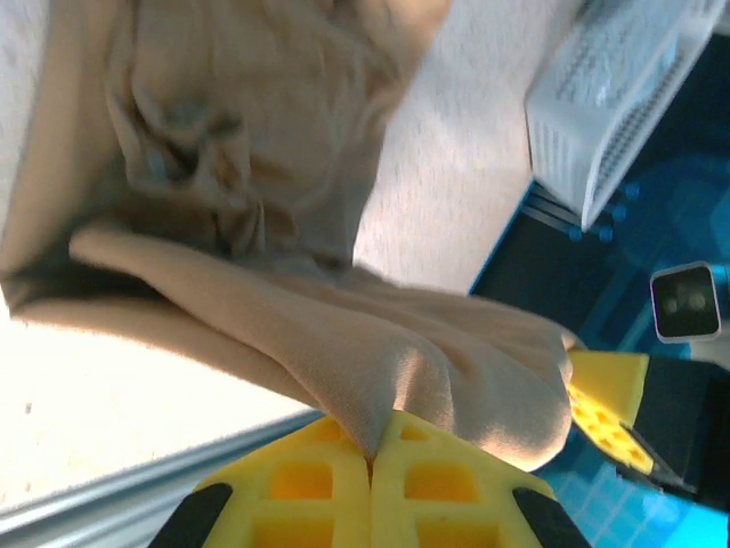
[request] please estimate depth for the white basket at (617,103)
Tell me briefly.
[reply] Roughly 41.2 centimeters.
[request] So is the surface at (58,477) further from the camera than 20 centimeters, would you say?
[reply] yes
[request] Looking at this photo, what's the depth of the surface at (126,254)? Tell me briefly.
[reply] 16.1 centimeters from the camera.
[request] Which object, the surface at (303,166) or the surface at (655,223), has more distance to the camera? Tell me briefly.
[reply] My answer is the surface at (655,223).
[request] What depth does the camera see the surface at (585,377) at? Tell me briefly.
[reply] Close to 21.2 centimeters.
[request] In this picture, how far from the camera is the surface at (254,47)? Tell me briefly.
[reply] It's roughly 19.3 centimeters from the lens.
